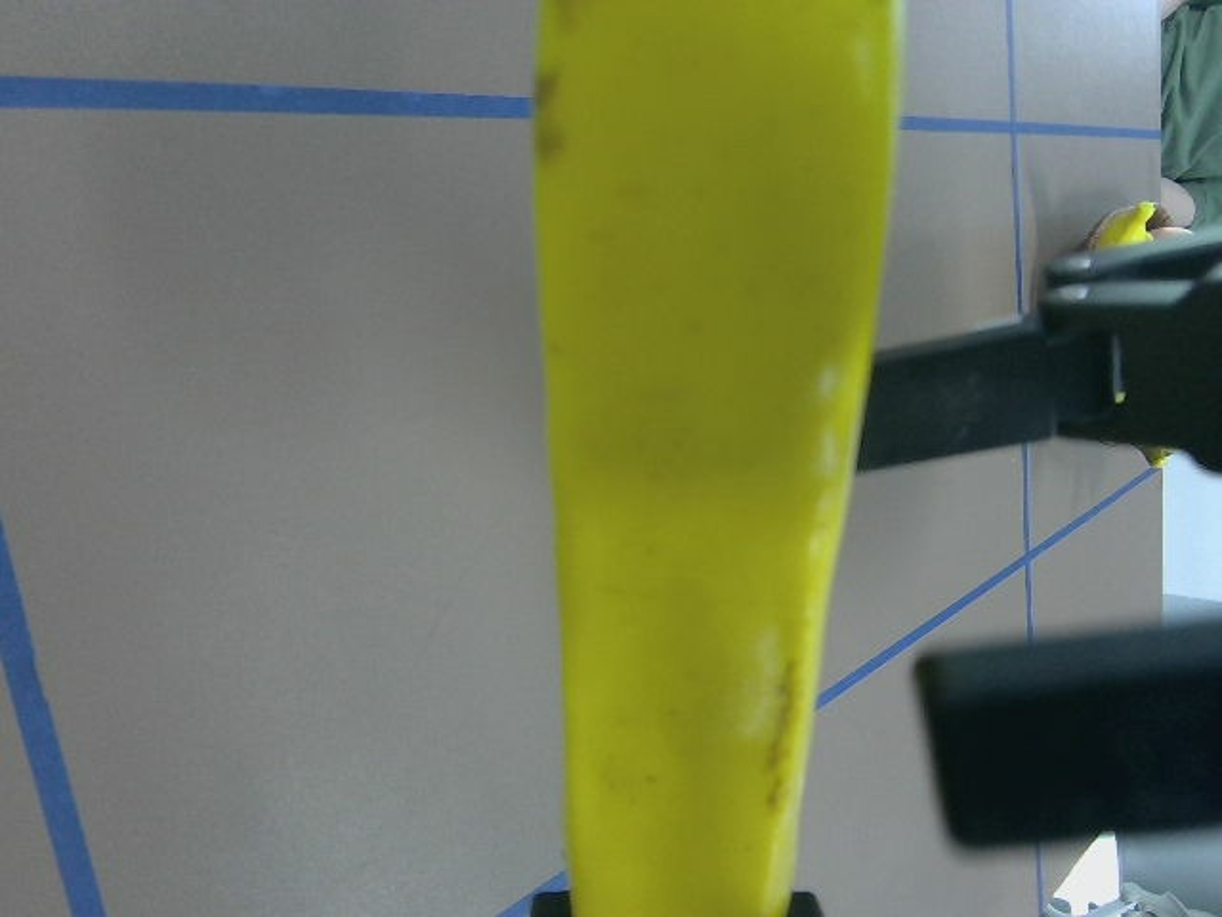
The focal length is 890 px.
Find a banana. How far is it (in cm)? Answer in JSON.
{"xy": [715, 138], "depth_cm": 10.5}
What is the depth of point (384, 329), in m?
0.387
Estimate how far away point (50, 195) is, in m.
0.300
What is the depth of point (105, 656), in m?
0.322
